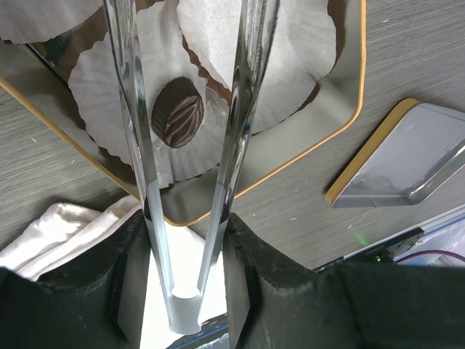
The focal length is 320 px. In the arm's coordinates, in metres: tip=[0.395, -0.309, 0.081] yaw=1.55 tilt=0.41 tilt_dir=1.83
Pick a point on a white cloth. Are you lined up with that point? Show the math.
White cloth: pixel (73, 227)
Spot straight below the gripper: (157, 163)
Gap right in the image ≈ -0.055 m
Gap up in the image ≈ -0.042 m
Image right, in the arm's axes = (cos(yaw), sin(yaw)) = (cos(1.55), sin(1.55)) = (0.021, 1.000)
Image up, in the arm's axes = (-sin(yaw), cos(yaw)) = (-1.000, 0.021)
Move = gap right · image right + gap up · image up = -0.055 · (0.021, 1.000) + (-0.042) · (-1.000, 0.021) = (0.041, -0.056) m
New position = tip + move = (0.395, -0.309) + (0.041, -0.056) = (0.436, -0.365) m
Distance to move = √(0.041² + (-0.056)²) = 0.069 m
Lined up (within 0.02 m)? 0.069 ≥ 0.02, so no
